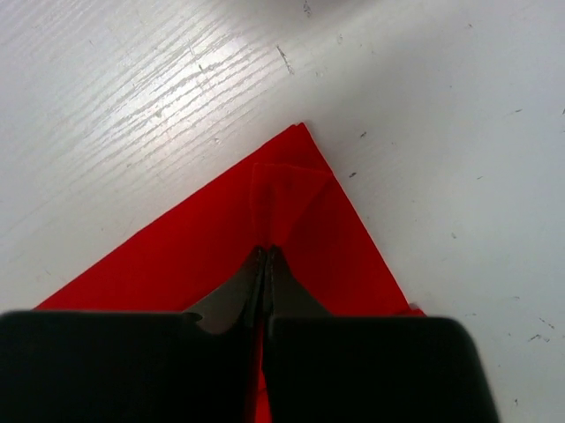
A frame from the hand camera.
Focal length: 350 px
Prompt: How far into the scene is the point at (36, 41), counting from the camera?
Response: Approx. 160 mm.

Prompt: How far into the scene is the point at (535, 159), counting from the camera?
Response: Approx. 195 mm.

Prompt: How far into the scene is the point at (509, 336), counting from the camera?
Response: Approx. 231 mm.

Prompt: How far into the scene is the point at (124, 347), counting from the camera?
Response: Approx. 32 mm.

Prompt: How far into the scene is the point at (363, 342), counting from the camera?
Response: Approx. 32 mm.

